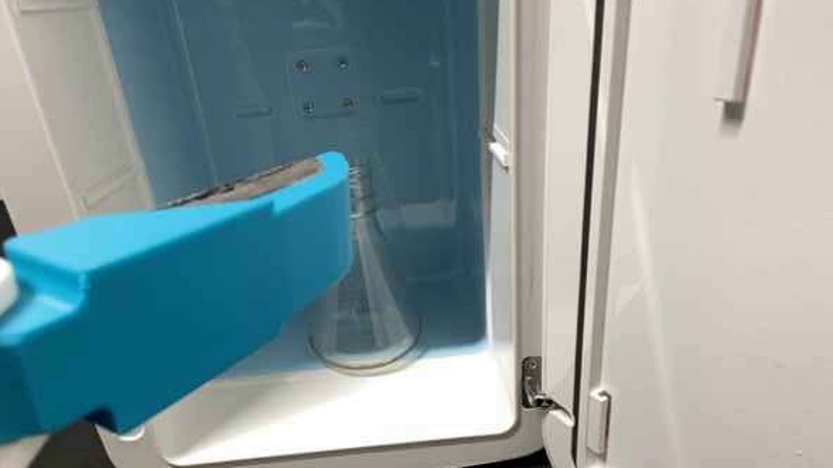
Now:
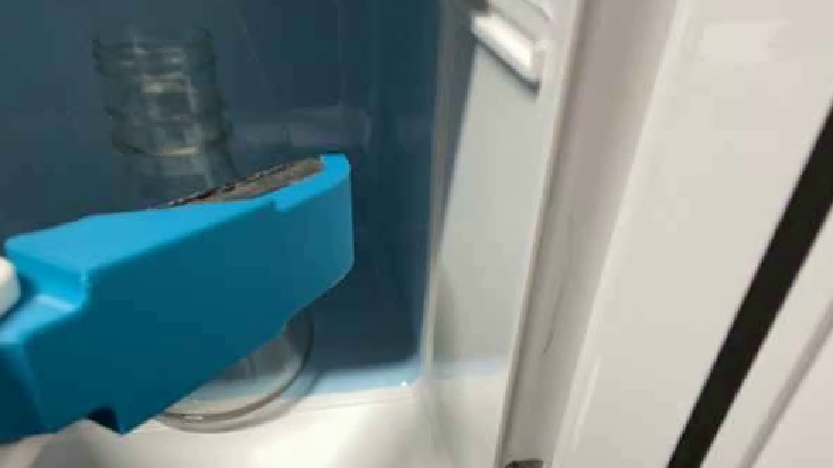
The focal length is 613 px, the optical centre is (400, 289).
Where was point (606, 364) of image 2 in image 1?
[551, 285]
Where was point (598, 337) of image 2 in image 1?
[546, 273]
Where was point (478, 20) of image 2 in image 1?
[491, 145]
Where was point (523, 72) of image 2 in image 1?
[503, 164]
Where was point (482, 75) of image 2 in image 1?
[494, 170]
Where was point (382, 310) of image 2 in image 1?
[463, 316]
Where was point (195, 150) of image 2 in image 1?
[360, 215]
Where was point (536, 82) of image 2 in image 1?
[507, 166]
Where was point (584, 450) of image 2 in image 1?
[551, 334]
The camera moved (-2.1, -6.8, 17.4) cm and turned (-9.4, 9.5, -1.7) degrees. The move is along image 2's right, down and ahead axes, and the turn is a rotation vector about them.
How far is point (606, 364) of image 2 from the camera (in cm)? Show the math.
Same point in image 1: (551, 285)
Lens distortion: small
Corrected for the turn = (551, 285) rotated by (9.4, -9.5, 1.7) degrees = (449, 188)
Parallax in y = 188 - 364 = -176 px
Pixels from centre = 188 - 289 = -101 px
Depth = (focal length × move down - pixels from centre × move ahead) / parallax = (613 × (-6.8) - (-101) × 17.4) / (-176) = (-4168.4 - (-1757.4)) / (-176) = -2411 / (-176) = 13.7 cm
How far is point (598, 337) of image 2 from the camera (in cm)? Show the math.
Same point in image 1: (546, 273)
Lens distortion: small
Corrected for the turn = (546, 273) rotated by (9.4, -9.5, 1.7) degrees = (445, 175)
Parallax in y = 175 - 337 = -162 px
Pixels from centre = 175 - 289 = -114 px
Depth = (focal length × move down - pixels from centre × move ahead) / parallax = (613 × (-6.8) - (-114) × 17.4) / (-162) = (-4168.4 - (-1983.6)) / (-162) = -2184.8 / (-162) = 13.5 cm
